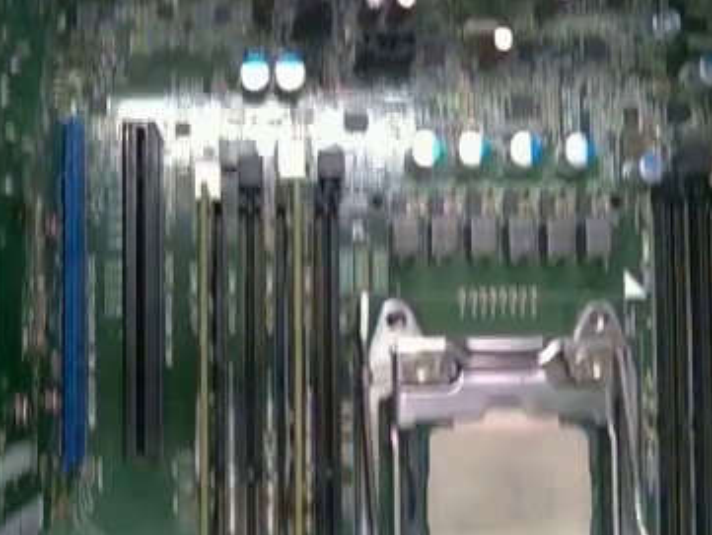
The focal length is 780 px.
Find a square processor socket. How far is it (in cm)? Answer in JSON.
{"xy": [511, 474], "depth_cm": 20.4}
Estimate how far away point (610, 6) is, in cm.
21.7
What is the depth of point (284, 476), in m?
0.207
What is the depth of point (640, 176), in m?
0.210
